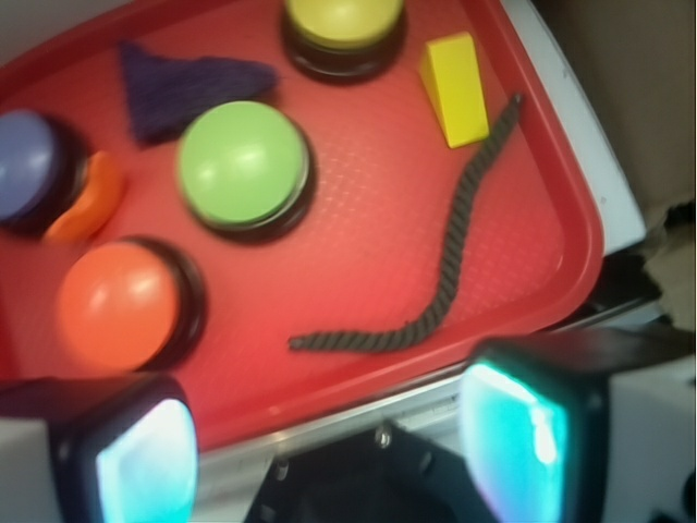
Seen from the camera, point (53, 44) lies at a depth of 23 centimetres.
In the real scene, point (186, 238) and point (430, 455) are separated by 20 centimetres, point to point.
The image puts point (526, 134) at a depth of 24 centimetres.
Between point (496, 38) and point (606, 290), the distance is 19 centimetres.
